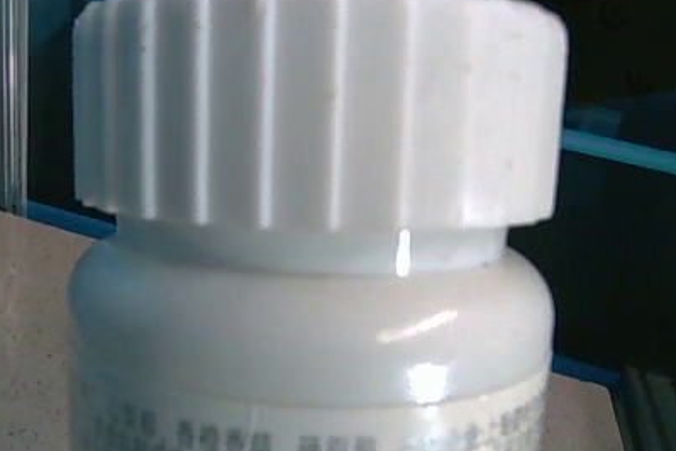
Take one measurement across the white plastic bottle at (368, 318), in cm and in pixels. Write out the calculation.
True span ≈ 4.4 cm
Edge pixels: (71, 312), (550, 322)
Span in the image = √((550 - 71)² + (322 - 312)²) = 479 px
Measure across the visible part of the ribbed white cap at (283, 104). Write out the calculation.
True span ≈ 4.5 cm
Edge pixels: (75, 104), (561, 104)
Span in the image = 561 - 75 = 486 px
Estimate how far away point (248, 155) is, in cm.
5.1
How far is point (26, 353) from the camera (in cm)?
52.9
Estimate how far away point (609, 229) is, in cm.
61.6
